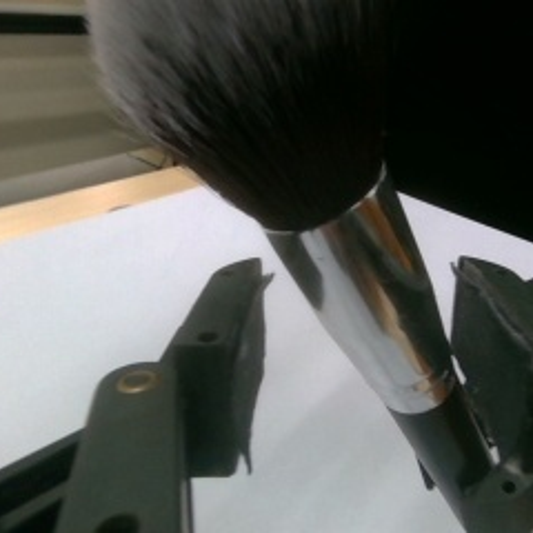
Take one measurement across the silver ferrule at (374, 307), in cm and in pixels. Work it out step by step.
Physical size ~ 1.9 cm
Endpoints: (328, 330), (430, 281)
Size in the image = sqrt((430 - 328)**2 + (330 - 281)**2) = 113 px
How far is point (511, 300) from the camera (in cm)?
8.3
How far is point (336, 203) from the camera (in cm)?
6.4
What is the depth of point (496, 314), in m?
0.081
